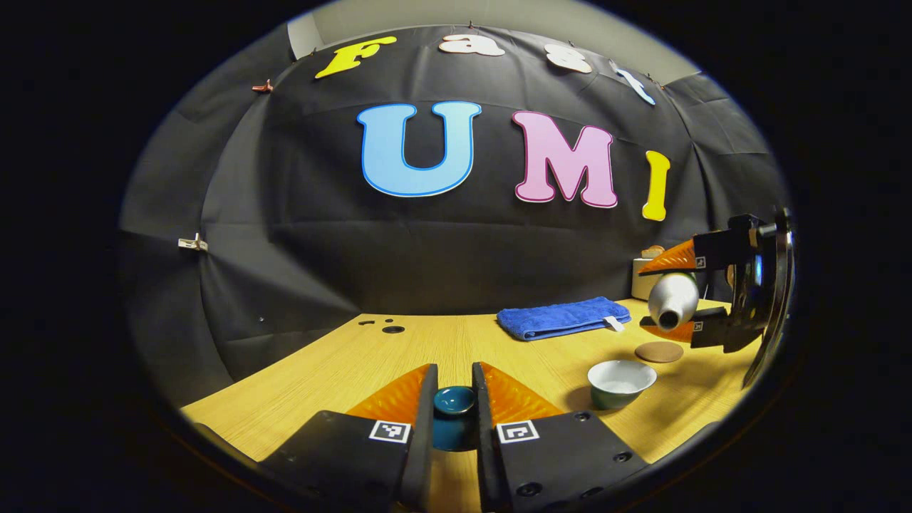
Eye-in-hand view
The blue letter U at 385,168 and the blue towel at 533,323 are 570 millimetres apart.
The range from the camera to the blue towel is 489 millimetres.
